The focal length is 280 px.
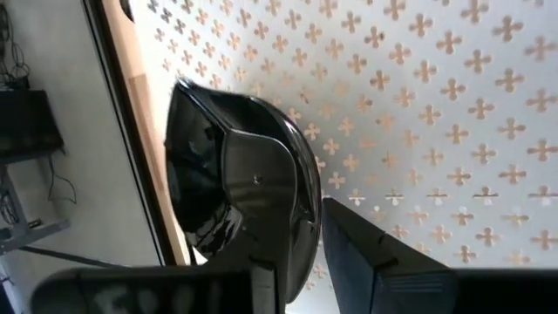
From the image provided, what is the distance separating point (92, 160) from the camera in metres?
2.116

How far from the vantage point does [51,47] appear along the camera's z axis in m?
2.015

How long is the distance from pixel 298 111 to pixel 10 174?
341.8 centimetres

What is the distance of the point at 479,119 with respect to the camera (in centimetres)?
9.7

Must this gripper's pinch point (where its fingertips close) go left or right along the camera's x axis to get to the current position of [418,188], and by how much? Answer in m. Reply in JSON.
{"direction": "right", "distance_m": 0.044}

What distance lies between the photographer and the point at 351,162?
0.122m

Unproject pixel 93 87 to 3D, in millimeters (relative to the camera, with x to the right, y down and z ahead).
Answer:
(-1275, -488, 1899)

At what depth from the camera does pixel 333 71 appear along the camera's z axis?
11.7 centimetres

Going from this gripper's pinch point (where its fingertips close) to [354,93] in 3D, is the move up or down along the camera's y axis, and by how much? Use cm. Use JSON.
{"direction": "up", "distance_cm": 4.6}

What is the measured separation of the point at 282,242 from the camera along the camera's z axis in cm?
7.1

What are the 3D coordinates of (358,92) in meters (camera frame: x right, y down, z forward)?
(0.031, -0.027, 0.114)

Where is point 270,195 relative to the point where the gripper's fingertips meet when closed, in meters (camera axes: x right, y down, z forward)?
(-0.014, -0.005, 0.002)

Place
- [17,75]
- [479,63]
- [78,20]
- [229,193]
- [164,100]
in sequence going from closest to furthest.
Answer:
[479,63]
[229,193]
[164,100]
[78,20]
[17,75]

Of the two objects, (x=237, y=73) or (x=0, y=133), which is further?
(x=0, y=133)

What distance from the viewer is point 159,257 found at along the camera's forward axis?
456mm

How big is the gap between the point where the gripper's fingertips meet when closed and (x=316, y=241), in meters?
0.015

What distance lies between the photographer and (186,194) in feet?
0.457

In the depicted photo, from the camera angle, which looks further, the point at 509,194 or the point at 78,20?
the point at 78,20

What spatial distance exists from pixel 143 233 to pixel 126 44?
1975 mm

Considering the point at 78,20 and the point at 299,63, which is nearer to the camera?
the point at 299,63

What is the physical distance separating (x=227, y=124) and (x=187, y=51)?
63 mm

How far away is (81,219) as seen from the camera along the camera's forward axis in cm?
242.6

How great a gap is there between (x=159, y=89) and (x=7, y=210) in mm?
3120

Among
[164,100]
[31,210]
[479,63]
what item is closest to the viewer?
[479,63]

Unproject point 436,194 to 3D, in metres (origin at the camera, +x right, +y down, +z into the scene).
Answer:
(0.060, 0.014, 0.109)

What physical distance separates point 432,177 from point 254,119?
2.86 inches
